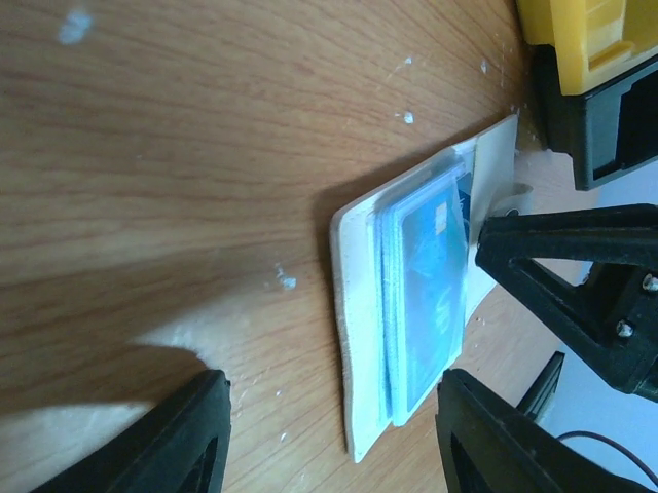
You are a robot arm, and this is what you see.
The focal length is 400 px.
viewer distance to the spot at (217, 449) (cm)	9.2
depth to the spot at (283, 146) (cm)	9.7
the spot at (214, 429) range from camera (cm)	9.1
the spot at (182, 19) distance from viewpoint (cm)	7.2
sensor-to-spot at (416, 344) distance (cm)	15.3
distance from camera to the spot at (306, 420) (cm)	13.0
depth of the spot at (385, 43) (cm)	11.9
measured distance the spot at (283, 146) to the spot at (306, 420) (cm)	8.7
